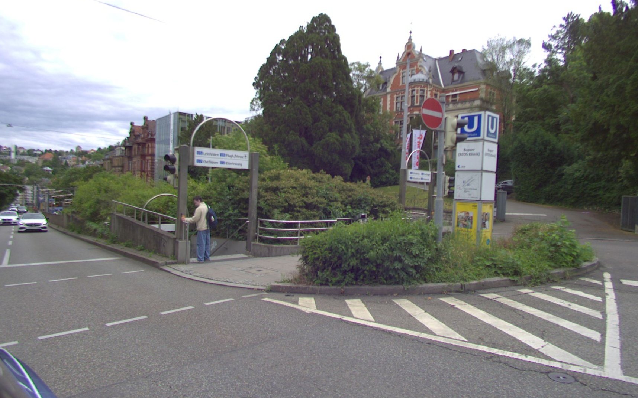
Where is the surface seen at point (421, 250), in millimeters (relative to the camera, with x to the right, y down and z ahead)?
(1762, 864, 6389)

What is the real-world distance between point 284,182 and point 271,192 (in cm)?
92

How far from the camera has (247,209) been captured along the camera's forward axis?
12399mm

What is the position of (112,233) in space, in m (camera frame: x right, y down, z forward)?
(-8.63, 1.41, 15.56)

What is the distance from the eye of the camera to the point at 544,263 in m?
7.23

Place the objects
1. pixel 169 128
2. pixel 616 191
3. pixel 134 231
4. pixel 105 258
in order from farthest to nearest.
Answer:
pixel 169 128 → pixel 616 191 → pixel 134 231 → pixel 105 258

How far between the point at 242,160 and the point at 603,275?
9.14 meters

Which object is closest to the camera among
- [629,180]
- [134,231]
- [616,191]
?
[134,231]

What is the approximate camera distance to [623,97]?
16.9 meters

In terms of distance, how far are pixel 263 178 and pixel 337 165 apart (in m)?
23.4

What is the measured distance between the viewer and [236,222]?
12.3 meters

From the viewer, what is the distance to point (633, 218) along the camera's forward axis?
20.9 meters

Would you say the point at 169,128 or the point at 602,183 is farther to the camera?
the point at 169,128

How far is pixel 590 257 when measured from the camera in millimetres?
7477

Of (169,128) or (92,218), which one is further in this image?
(169,128)

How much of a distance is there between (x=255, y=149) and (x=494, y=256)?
920 cm

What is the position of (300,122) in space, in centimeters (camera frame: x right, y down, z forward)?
(-175, -702, 3494)

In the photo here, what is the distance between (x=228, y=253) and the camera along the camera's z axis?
12.5 metres

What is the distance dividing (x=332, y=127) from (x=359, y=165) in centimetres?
749

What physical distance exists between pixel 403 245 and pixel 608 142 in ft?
68.4

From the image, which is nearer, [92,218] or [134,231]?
[134,231]

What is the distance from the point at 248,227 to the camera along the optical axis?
453 inches

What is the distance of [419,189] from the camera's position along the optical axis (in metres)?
39.5
